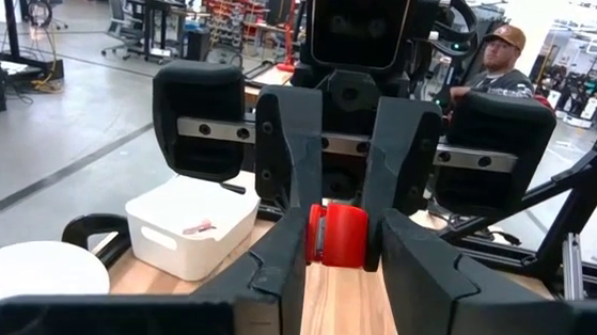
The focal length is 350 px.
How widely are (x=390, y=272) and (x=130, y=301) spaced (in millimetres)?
69

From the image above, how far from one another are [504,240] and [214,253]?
622mm

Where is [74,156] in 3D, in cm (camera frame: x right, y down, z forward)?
(-160.6, -8.0, 251.9)

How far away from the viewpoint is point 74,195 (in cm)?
208.2

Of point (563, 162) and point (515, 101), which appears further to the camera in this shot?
point (563, 162)

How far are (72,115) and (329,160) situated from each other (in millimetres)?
3663

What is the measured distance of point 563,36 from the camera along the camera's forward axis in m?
4.697

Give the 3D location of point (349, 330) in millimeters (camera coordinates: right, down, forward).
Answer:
(70, 221, 462)

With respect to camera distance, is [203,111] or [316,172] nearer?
[316,172]

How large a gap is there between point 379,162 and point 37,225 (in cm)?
215.3

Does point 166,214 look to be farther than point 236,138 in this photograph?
Yes

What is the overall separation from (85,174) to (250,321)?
2.671m

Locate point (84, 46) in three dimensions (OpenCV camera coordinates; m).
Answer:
(-3.205, -1.819, 5.285)

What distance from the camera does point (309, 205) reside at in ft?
0.395

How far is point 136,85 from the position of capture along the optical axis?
4.440 meters

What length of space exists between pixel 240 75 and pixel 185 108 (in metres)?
0.034

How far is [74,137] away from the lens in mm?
2810

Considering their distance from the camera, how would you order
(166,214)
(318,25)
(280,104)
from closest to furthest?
(280,104) → (318,25) → (166,214)

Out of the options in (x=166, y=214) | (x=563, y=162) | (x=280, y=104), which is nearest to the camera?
(x=280, y=104)

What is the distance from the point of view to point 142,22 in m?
5.376

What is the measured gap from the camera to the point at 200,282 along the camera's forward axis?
494 millimetres

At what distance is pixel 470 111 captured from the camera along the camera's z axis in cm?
16.7

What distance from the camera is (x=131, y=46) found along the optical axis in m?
5.476
